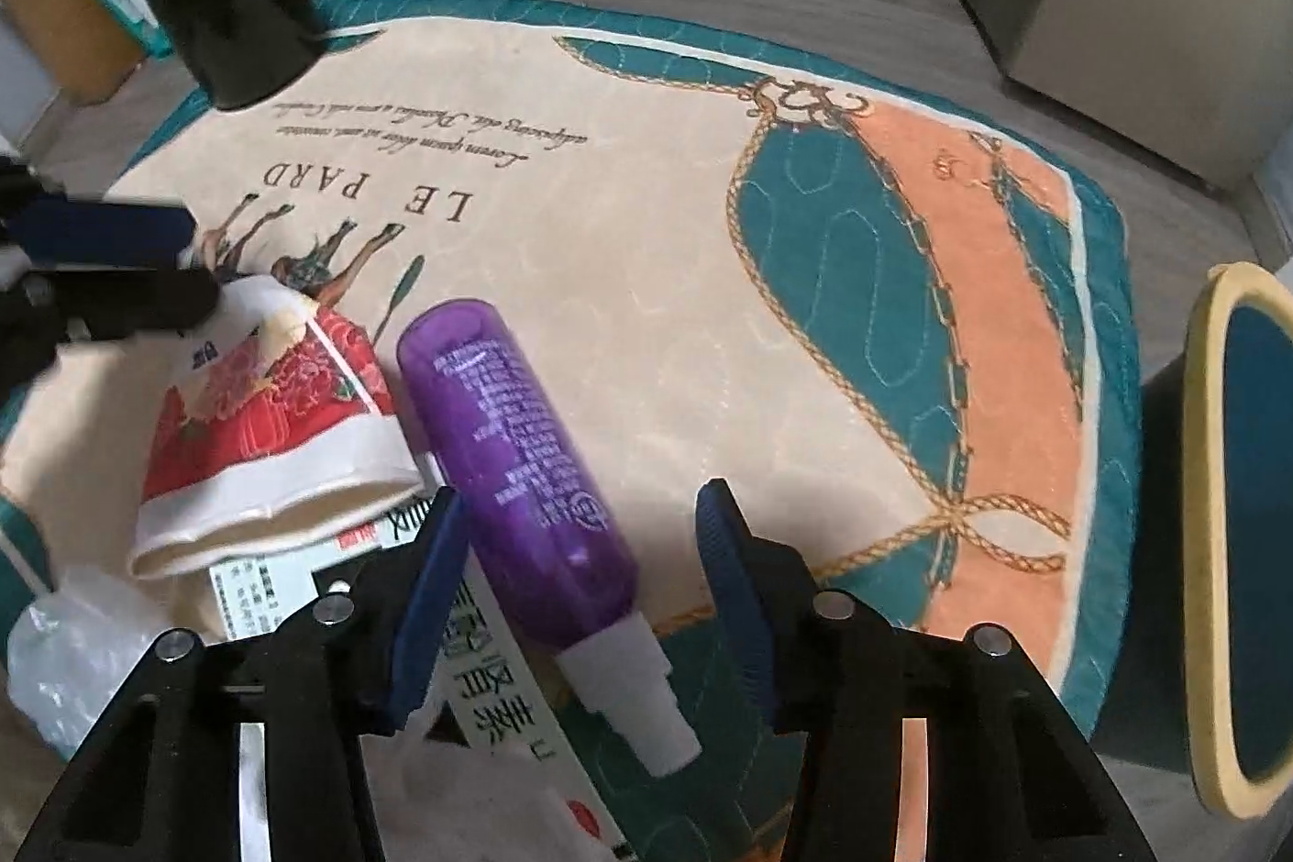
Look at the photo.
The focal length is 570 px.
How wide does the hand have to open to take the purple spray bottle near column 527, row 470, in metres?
Approximately 0.031 metres
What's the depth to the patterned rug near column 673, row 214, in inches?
Approximately 7.3 inches
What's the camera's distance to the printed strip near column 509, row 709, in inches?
Approximately 4.1 inches
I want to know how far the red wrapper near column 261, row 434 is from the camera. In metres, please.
Approximately 0.121 metres
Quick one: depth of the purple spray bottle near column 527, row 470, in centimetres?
Approximately 12.2 centimetres
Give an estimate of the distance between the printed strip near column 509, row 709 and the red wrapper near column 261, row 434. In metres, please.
Approximately 0.086 metres
